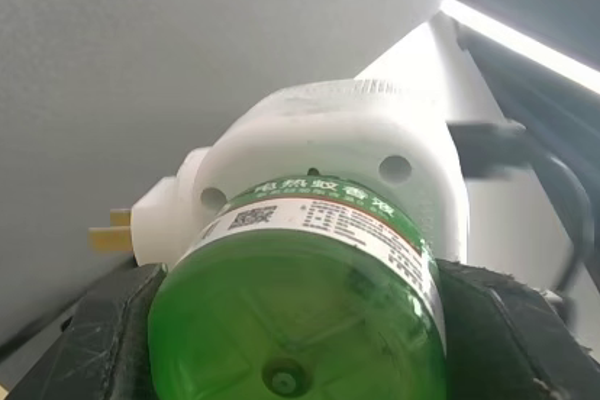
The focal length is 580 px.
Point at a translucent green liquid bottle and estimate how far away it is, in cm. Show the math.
Position in the image: (296, 325)
Edges: (150, 333), (444, 333)
Apparent size = 444 - 150 = 294 px
Real size ~ 4.2 cm
Depth = focal length * real size / apparent size = 580 * 4.2 / 294 = 8.3 cm
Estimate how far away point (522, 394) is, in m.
0.065
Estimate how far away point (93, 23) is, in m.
0.720
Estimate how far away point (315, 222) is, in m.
0.081
